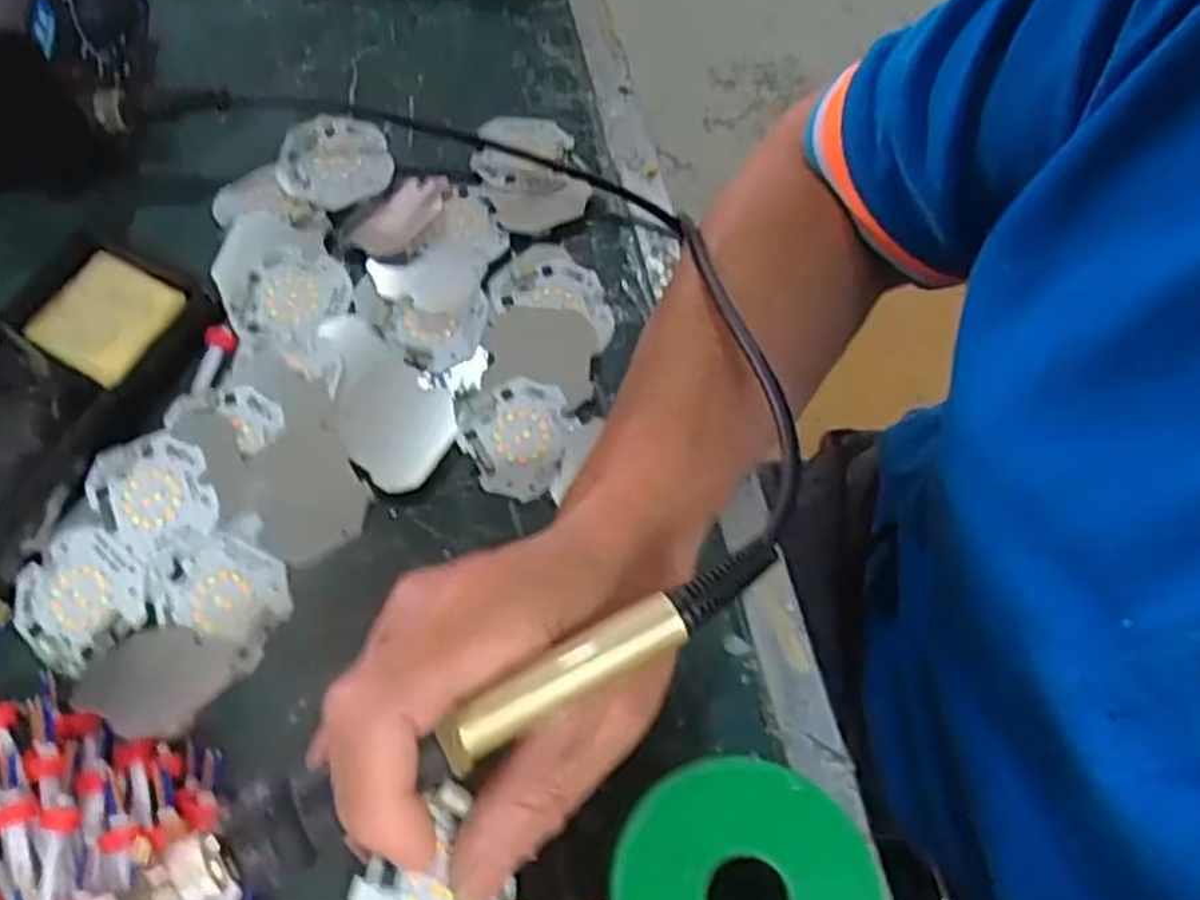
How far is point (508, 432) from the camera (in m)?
0.36
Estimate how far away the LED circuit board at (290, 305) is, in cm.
38.3
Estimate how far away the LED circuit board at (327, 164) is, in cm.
41.5
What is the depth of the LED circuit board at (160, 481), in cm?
34.4
